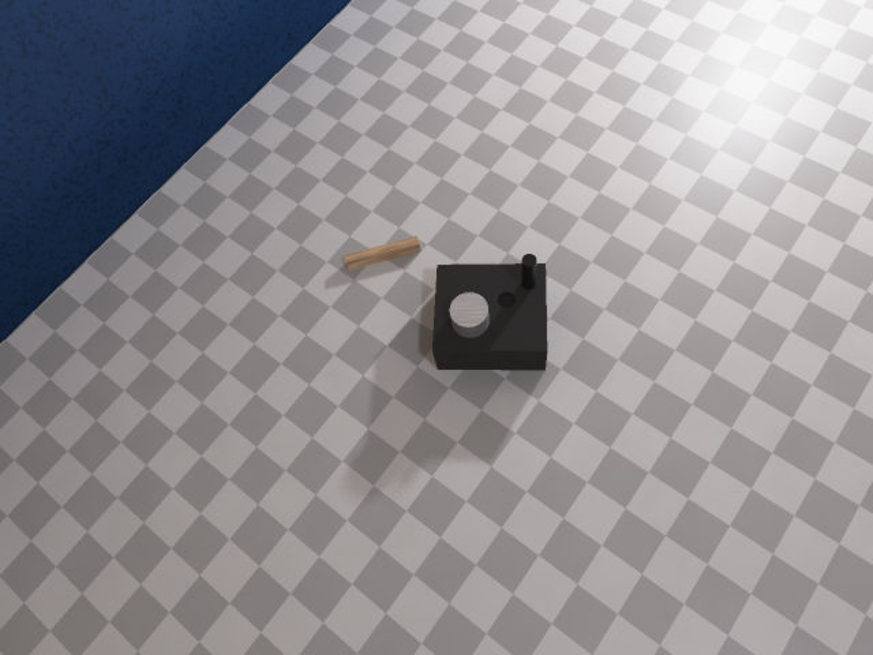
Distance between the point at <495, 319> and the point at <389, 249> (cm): 15.1 cm
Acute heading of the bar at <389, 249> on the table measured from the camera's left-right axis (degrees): 14°
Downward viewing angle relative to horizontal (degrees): 65°
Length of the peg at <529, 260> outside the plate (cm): 4.4 cm
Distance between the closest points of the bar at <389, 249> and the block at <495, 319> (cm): 4.9 cm
